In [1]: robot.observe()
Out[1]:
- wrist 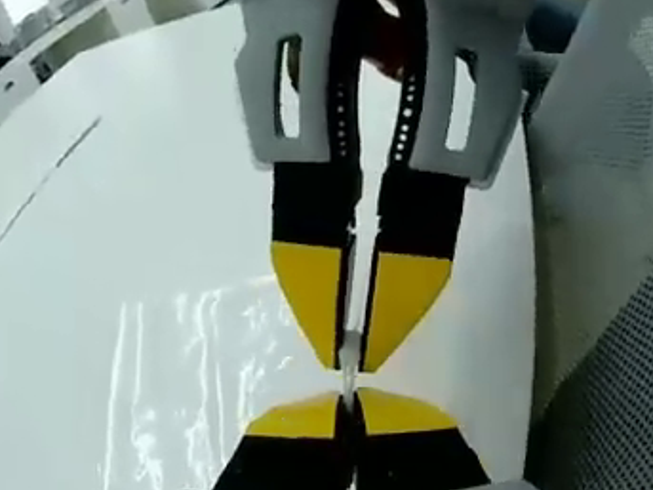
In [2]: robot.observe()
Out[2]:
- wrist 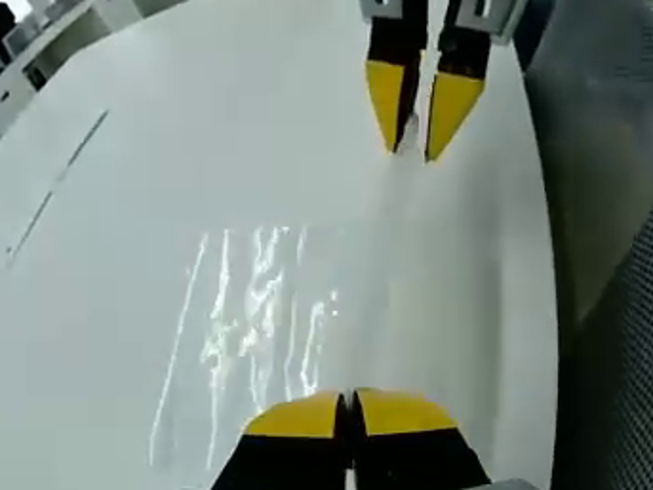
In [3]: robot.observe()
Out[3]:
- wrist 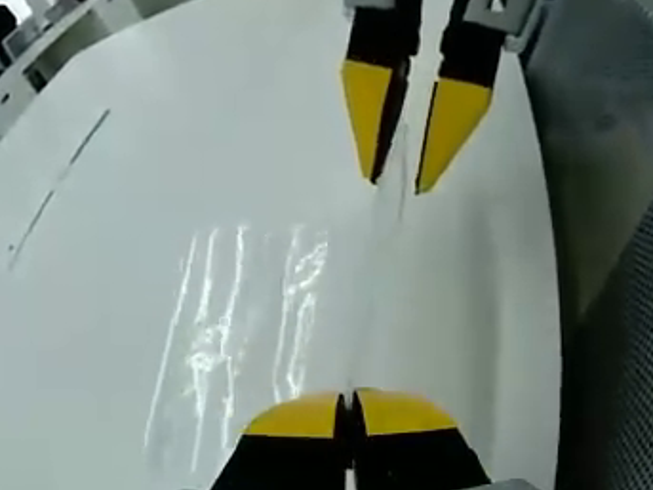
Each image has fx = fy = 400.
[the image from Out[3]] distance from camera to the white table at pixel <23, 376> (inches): 11.4
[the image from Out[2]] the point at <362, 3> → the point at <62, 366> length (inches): 13.8
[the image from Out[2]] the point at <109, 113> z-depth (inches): 21.4
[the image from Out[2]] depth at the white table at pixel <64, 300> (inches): 13.0
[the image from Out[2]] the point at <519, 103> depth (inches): 10.9
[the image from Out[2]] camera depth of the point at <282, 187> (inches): 12.3
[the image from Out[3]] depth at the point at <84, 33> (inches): 100.2
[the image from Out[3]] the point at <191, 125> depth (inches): 16.5
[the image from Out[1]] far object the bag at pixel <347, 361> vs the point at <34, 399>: point at <34, 399>
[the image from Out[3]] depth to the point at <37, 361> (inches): 11.6
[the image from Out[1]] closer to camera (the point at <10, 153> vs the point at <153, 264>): point at <153, 264>
